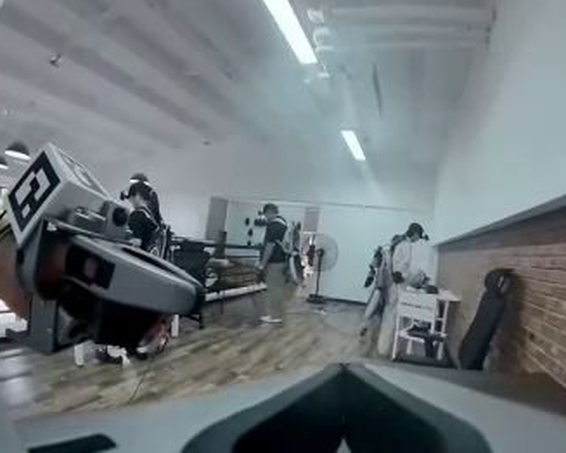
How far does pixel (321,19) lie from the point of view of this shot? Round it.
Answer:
1.6 metres
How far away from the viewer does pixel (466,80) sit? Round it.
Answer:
2.0 metres
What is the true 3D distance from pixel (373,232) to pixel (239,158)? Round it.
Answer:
3.2 metres
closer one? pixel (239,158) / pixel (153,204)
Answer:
pixel (153,204)
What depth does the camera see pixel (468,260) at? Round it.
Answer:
2.2 metres
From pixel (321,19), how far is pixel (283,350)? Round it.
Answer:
3.1 metres
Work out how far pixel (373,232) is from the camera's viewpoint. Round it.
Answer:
4.7 metres
